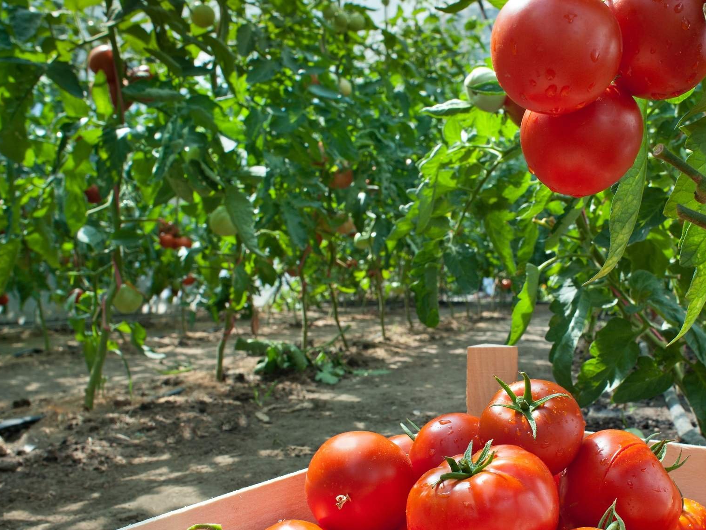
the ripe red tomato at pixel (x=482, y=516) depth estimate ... 40.0 cm.
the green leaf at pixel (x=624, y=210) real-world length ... 7.6 cm.
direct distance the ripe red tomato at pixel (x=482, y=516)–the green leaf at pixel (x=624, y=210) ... 17.8 cm.
